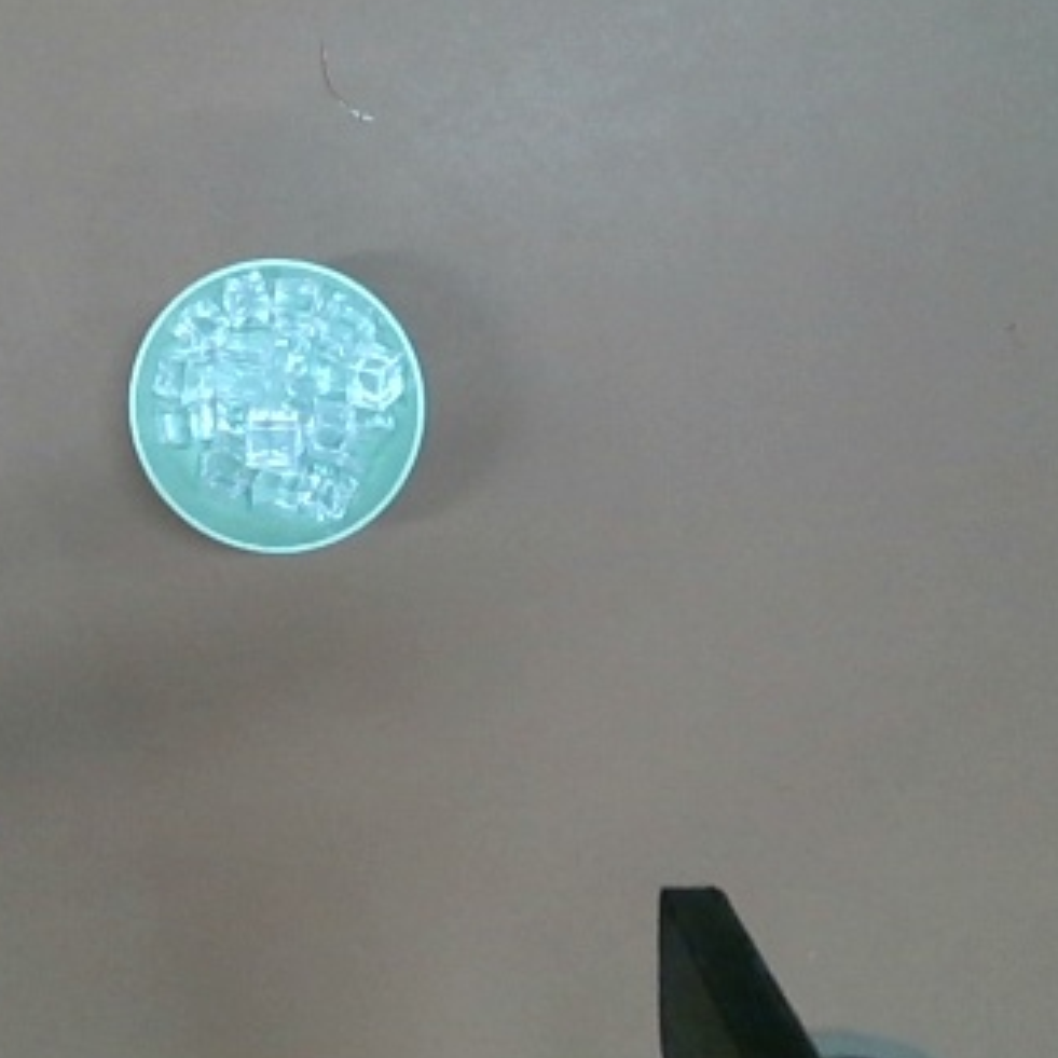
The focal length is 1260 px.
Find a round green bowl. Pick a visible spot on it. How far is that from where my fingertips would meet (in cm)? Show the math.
Where the fingertips would meet: at (290, 914), depth ≈ 16.4 cm
Round green bowl: at (241, 519), depth ≈ 59.4 cm
Forward = object depth - fingertip depth = 59.4 - 16.4 = 43.0 cm
Right of the fingertips ≈ -5.2 cm
Down from the fingertips ≈ -3.1 cm
Distance = √(forward² + right² + down²) = √(43.0² + (-5.2)² + (-3.1)²) = 43.4 cm
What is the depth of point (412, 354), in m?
0.578
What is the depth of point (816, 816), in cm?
65.4
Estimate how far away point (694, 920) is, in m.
0.142
